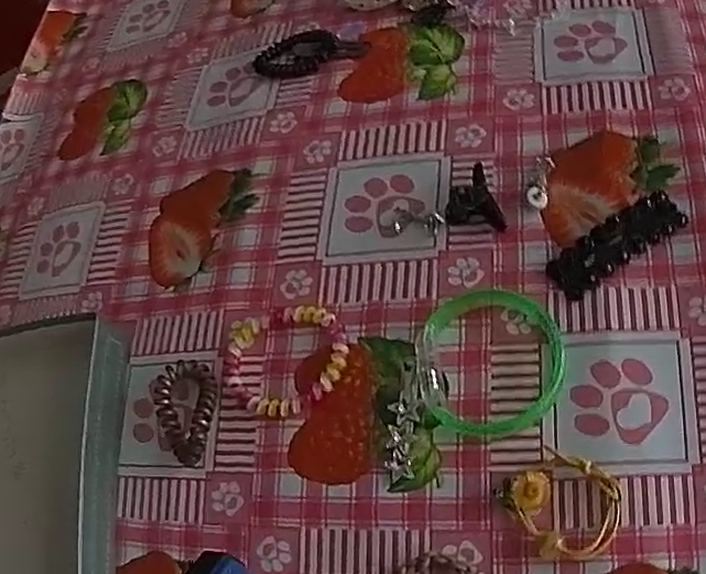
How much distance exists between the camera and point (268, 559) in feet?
1.09

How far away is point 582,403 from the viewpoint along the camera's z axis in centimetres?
31.4

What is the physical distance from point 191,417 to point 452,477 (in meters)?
0.16

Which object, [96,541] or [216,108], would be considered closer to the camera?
[96,541]

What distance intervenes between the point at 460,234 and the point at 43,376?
0.29 meters

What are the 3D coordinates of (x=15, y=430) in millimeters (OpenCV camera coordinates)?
(-238, 87, 420)

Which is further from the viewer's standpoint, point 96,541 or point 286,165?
point 286,165

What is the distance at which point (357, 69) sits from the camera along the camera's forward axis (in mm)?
463

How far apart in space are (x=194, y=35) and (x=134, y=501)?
0.38 m

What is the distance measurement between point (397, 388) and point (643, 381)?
0.13 metres

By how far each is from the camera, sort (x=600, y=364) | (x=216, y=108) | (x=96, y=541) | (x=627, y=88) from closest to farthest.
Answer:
(x=600, y=364) → (x=96, y=541) → (x=627, y=88) → (x=216, y=108)

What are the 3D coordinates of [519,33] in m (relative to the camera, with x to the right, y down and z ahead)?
(0.106, -0.177, 0.437)

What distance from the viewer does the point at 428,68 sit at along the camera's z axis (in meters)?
0.44

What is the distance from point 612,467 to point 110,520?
0.923 feet

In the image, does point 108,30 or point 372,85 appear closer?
point 372,85

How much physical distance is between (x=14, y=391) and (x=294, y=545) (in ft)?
0.79

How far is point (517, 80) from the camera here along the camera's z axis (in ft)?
1.37

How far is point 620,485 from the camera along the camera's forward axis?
289 mm

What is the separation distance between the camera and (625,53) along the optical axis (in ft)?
1.32

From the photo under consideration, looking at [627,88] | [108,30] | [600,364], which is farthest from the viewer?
[108,30]

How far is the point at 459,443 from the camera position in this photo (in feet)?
1.07

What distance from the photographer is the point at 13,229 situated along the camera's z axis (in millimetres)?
522

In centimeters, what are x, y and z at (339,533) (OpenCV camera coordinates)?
(-1.0, 12.2, 32.6)
